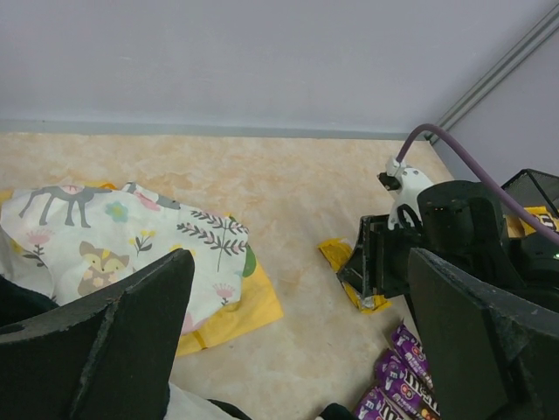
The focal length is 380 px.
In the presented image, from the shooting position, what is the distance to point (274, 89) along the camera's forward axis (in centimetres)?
60.3

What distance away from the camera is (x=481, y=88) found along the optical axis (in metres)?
0.824

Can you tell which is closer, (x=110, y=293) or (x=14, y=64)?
(x=110, y=293)

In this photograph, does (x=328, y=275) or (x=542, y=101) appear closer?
(x=328, y=275)

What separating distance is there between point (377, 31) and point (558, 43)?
0.424m

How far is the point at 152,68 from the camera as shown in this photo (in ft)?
1.597

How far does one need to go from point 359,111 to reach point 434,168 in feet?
0.781

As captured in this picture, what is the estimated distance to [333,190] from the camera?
63.7 centimetres

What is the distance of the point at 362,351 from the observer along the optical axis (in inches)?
19.08

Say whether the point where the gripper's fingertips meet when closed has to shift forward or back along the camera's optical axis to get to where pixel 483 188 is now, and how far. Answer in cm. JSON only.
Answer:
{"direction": "forward", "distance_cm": 17.0}

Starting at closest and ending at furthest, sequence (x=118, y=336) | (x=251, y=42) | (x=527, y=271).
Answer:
(x=118, y=336)
(x=527, y=271)
(x=251, y=42)

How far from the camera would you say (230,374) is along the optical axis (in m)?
0.398

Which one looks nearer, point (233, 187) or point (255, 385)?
point (255, 385)

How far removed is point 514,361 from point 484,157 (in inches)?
35.61

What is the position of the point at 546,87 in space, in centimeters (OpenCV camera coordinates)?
(54.6, -25.0, 73.7)

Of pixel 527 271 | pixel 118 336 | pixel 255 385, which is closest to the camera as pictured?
pixel 118 336

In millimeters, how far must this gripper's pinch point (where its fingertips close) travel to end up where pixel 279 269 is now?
355

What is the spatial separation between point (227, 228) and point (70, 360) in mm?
387

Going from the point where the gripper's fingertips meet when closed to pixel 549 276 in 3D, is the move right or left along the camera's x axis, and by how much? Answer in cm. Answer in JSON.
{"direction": "right", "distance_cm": 21.2}

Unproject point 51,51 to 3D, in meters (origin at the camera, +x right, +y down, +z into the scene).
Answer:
(-0.248, -0.173, 0.420)

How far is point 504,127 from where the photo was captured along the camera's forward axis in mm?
812

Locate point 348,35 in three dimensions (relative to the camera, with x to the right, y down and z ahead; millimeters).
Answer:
(104, -263, 564)

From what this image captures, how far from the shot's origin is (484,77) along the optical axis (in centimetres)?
81.1

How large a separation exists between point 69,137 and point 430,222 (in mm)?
428

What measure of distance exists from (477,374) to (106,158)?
47.9 cm

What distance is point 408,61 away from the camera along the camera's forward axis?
672 millimetres

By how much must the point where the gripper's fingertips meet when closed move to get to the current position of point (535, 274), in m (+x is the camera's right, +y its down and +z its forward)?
(0.204, 0.034, 0.149)
